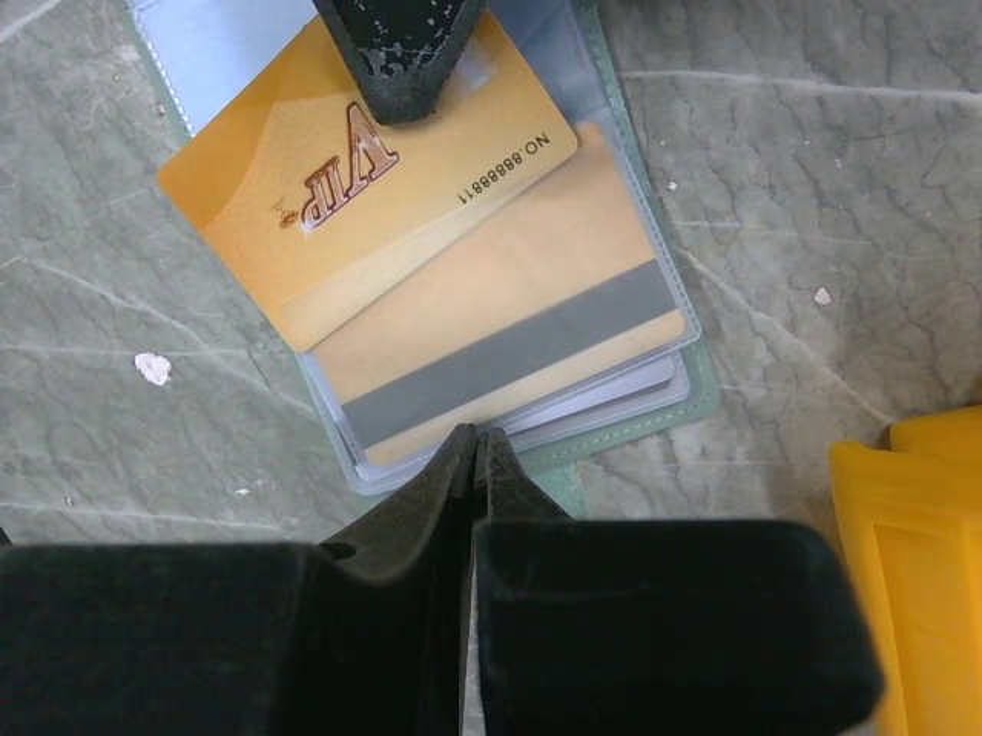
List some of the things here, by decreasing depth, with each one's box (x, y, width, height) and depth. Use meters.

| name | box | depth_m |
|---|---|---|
| gold VIP card | [160, 14, 417, 337] | 0.140 |
| yellow plastic container | [830, 408, 152, 328] | 0.125 |

